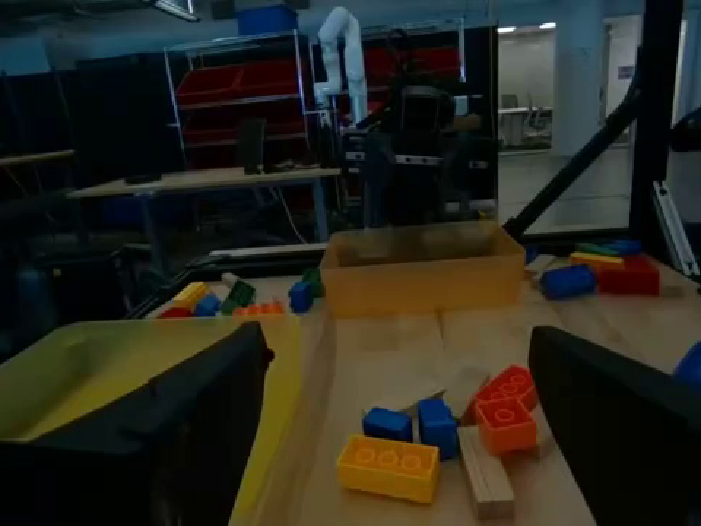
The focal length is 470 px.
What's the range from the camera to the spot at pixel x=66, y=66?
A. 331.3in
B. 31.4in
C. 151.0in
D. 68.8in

C

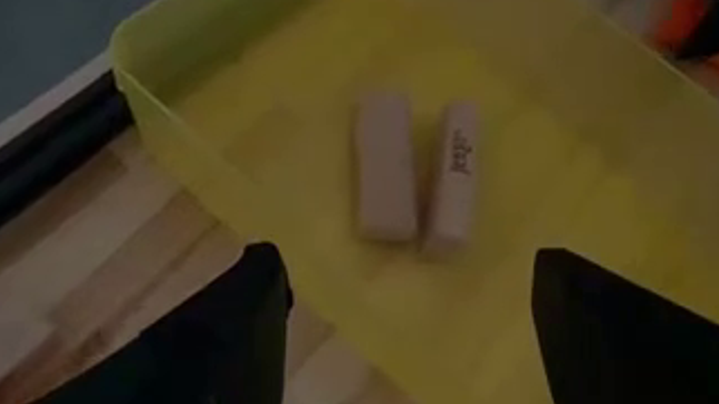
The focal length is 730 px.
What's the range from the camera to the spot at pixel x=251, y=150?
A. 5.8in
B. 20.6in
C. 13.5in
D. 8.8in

C

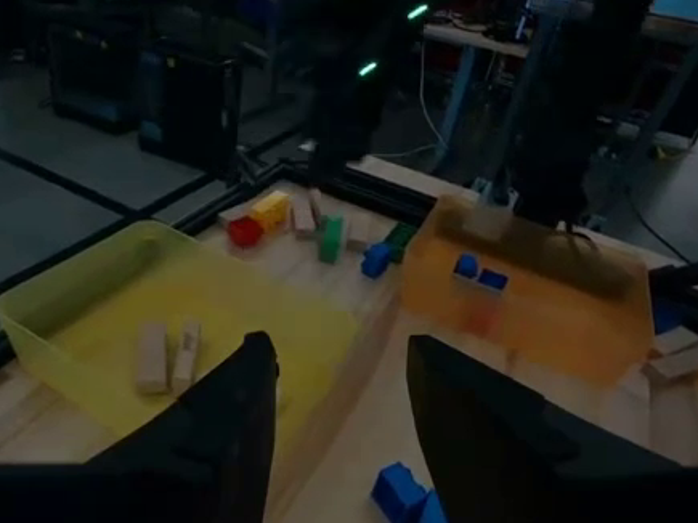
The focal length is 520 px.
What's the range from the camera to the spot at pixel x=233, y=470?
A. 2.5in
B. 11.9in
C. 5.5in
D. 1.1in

A

